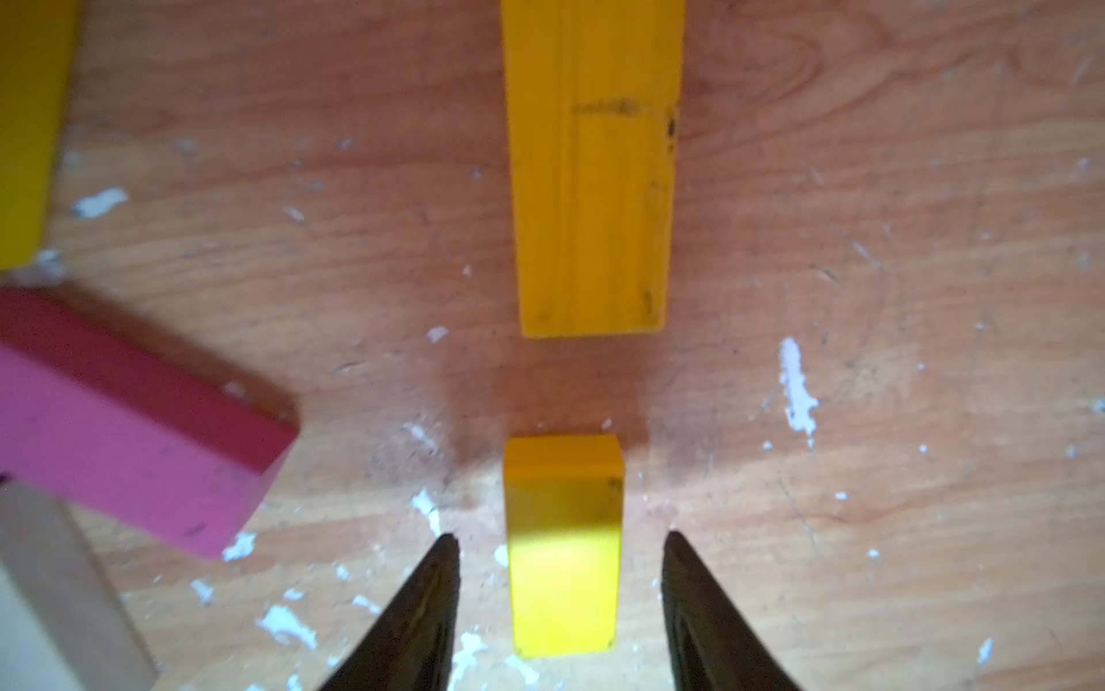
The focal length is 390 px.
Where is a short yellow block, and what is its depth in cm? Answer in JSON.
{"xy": [561, 574], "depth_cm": 9.4}
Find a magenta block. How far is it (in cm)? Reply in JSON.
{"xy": [131, 443], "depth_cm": 7.7}
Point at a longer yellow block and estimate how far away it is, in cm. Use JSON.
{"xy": [591, 168], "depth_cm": 6.8}
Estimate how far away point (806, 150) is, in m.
0.08
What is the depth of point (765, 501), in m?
0.11
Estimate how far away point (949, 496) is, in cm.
11.7
